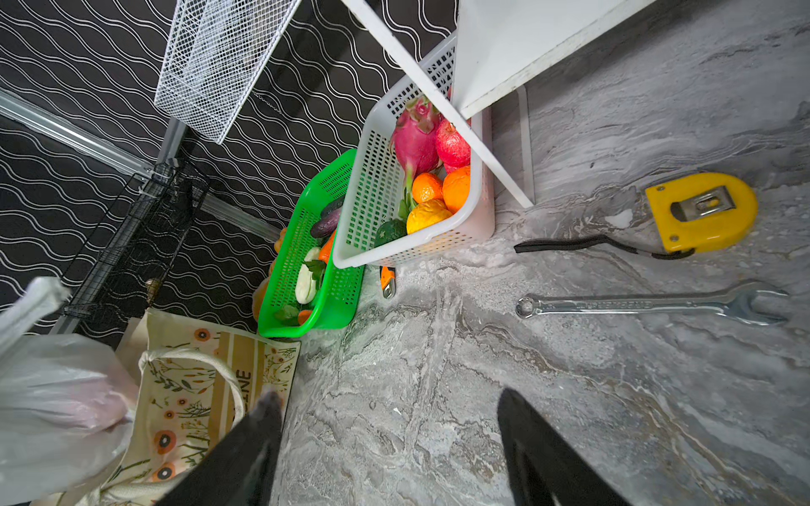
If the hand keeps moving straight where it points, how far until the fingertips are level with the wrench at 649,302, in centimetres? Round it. ~12 cm
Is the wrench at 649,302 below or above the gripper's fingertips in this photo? Above
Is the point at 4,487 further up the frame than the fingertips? No
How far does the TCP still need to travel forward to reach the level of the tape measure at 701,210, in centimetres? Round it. ~14 cm
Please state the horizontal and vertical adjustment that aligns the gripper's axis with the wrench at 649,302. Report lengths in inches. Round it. Right by 8 in, then down by 2 in
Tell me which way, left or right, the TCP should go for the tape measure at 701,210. Right
